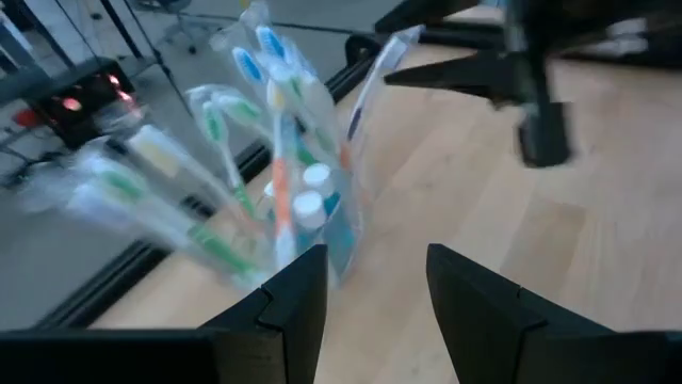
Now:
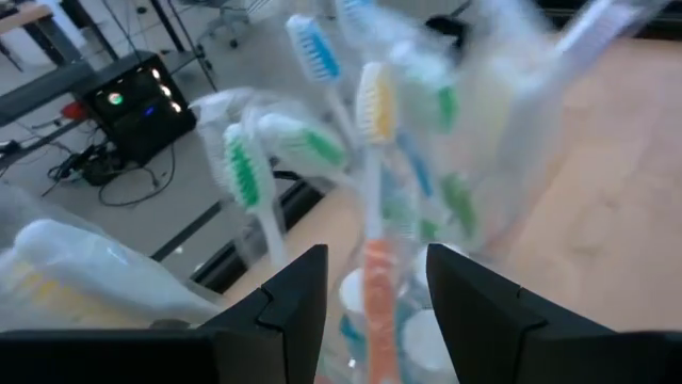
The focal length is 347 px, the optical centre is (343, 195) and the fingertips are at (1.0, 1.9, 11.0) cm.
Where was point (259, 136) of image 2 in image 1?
[219, 105]
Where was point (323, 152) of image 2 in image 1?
[248, 112]
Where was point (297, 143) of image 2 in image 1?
[236, 108]
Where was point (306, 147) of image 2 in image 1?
[240, 110]
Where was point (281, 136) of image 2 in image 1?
[229, 104]
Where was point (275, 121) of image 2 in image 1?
[226, 98]
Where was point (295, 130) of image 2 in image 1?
[235, 102]
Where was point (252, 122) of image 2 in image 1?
[216, 99]
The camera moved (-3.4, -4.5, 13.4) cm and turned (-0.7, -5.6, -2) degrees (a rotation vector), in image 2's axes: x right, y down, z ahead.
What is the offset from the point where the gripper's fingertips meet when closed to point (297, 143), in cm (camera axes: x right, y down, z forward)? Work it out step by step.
Match in image 1: (236, 108)
Lens distortion: too large to triangulate
Depth ≈ 11.4 cm
Right of the camera = (x - centre x) * depth / focal length = (297 - 343) * 11.4 / 347 = -1.5 cm
Down from the camera = (y - centre y) * depth / focal length = (143 - 195) * 11.4 / 347 = -1.7 cm
From the fingertips = (right, down, depth) - fingertips = (-1.5, -1.7, 11.4) - (1.0, 1.9, 11.0) = (-2.5, -3.6, 0.4) cm
Would the fingertips close on that exact spot? no
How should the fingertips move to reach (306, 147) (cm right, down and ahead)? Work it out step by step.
Match in image 1: (240, 110)
Lens distortion: too large to triangulate
Depth ≈ 11.5 cm
Right of the camera = (x - centre x) * depth / focal length = (306 - 343) * 11.5 / 347 = -1.2 cm
Down from the camera = (y - centre y) * depth / focal length = (147 - 195) * 11.5 / 347 = -1.6 cm
From the fingertips = (right, down, depth) - fingertips = (-1.2, -1.6, 11.5) - (1.0, 1.9, 11.0) = (-2.2, -3.5, 0.5) cm
Would the fingertips close on that exact spot? no
